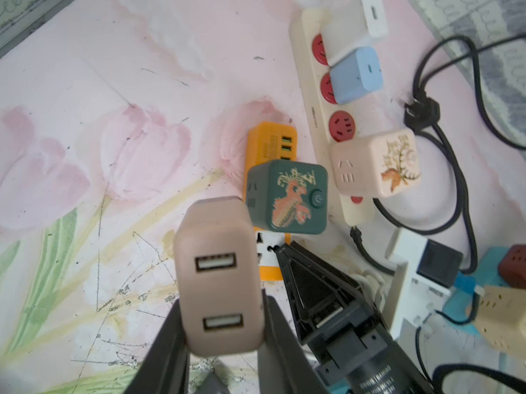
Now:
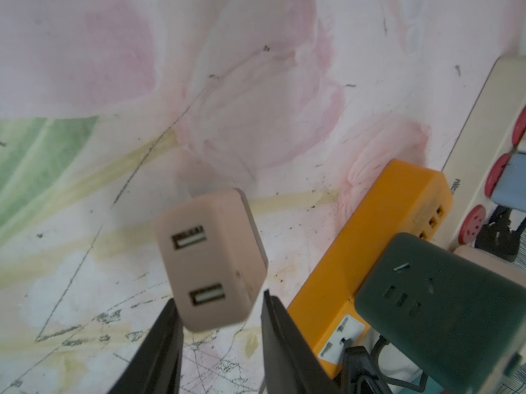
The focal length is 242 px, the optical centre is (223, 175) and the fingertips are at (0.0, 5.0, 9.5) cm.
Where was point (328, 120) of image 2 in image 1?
[183, 141]
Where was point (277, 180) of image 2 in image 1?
[174, 184]
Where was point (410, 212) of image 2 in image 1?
[256, 153]
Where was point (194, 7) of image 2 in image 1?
[89, 148]
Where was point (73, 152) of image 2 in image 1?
[74, 224]
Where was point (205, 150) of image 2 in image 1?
[126, 194]
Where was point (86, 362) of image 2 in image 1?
[125, 318]
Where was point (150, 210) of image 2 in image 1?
[116, 231]
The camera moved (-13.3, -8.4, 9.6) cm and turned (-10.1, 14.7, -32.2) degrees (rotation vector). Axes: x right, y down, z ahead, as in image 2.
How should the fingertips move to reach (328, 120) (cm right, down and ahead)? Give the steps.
Same point in image 1: (183, 141)
Lens distortion: small
Without the rotation = (183, 141) rotated by (10.1, -14.7, 32.2) degrees = (155, 57)
Shift in x = 155 − 328 = -173 px
Pixels from centre = 155 − 223 = -68 px
Depth = (focal length × move right − pixels from centre × move ahead) / shift = (242 × (-13.3) − (-68) × 9.6) / (-173) = (-3218.6 − (-652.8)) / (-173) = -2565.8 / (-173) = 14.8 cm
Right of the camera ≈ 6.4 cm
Down from the camera ≈ -3.2 cm
From the fingertips = (right, down, depth) − fingertips = (6.4, -3.2, 14.8) − (0.0, 5.0, 9.5) = (6.4, -8.2, 5.3) cm
Is that point where the fingertips would close? no
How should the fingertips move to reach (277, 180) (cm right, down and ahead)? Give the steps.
Same point in image 1: (174, 184)
Lens distortion: small
Without the rotation = (174, 184) rotated by (10.1, -14.7, 32.2) degrees = (122, 93)
Shift in x = 122 − 277 = -155 px
Pixels from centre = 122 − 223 = -101 px
Depth = (focal length × move right − pixels from centre × move ahead) / shift = (242 × (-13.3) − (-101) × 9.6) / (-155) = (-3218.6 − (-969.6)) / (-155) = -2249 / (-155) = 14.5 cm
Right of the camera = (x − centre x) × depth / focal length = (277 − 223) × 14.5 / 242 = 3.2 cm
Down from the camera = (y − centre y) × depth / focal length = (180 − 175) × 14.5 / 242 = 0.3 cm
From the fingertips = (right, down, depth) − fingertips = (3.2, 0.3, 14.5) − (0.0, 5.0, 9.5) = (3.2, -4.7, 5.0) cm
Is that point where the fingertips would close? no
